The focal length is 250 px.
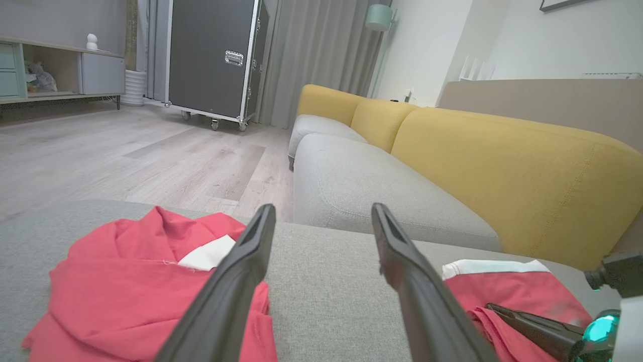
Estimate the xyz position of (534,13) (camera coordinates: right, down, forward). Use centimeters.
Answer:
(124.6, -105.4, 135.9)

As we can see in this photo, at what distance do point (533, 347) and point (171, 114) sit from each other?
3.104 meters

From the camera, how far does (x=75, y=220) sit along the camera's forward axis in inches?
11.54

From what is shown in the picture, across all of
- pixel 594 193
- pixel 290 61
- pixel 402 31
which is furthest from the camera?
pixel 290 61

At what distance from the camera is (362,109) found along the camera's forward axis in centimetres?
241.6

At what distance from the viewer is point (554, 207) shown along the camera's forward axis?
632mm

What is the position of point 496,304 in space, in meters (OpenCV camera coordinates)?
(0.187, 0.120, 0.257)

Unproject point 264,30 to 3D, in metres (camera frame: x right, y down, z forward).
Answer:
(-0.630, -1.791, 2.669)

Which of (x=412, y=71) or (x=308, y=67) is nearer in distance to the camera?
(x=412, y=71)

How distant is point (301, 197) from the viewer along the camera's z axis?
820mm

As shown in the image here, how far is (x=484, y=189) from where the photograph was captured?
0.843 m

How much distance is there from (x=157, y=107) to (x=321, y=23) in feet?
7.345

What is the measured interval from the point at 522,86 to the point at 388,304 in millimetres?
1377

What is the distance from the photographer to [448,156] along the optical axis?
3.500ft

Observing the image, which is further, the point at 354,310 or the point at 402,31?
the point at 402,31

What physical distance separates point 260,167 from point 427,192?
4.007ft

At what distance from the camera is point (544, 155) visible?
674mm

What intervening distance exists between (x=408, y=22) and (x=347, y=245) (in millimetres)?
2960

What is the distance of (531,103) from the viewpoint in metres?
1.065

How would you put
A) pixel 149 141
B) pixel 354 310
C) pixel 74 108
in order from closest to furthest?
pixel 354 310 → pixel 149 141 → pixel 74 108

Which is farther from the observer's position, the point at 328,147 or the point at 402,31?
the point at 402,31

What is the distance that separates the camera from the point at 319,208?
2.074 ft

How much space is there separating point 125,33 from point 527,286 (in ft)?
11.378
